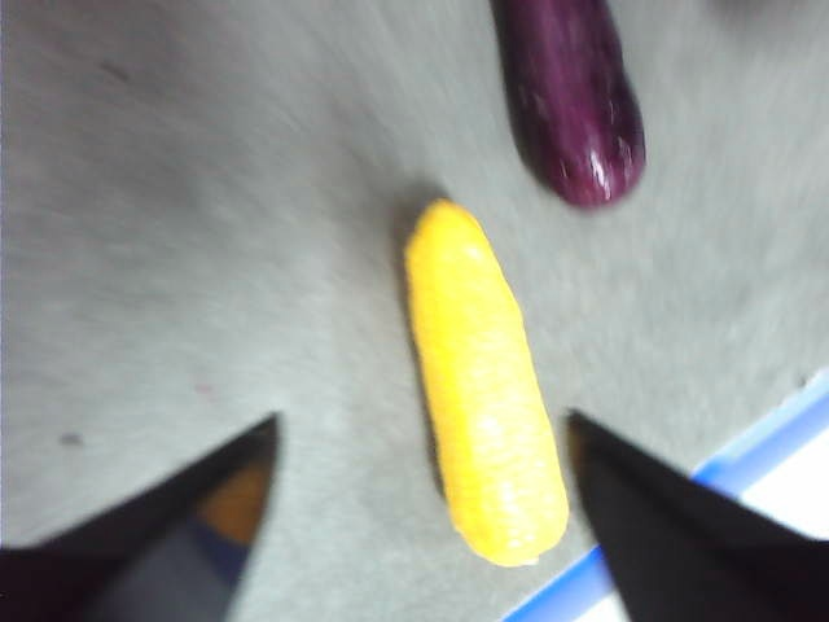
1. In standard image coordinates, where y grows downward, which of the cob or the eggplant has the smaller y value?
The eggplant.
2. If you average the pixel positions of the blue strip and the eggplant, is the result to the left or right of the blue strip?
Left.
3. Would cropping away the left half of the photo leave the blue strip in it?
Yes.
4. In pixel coordinates with the origin at the top-left and y increasing downward, which has the larger y value: the cob or the eggplant?
The cob.
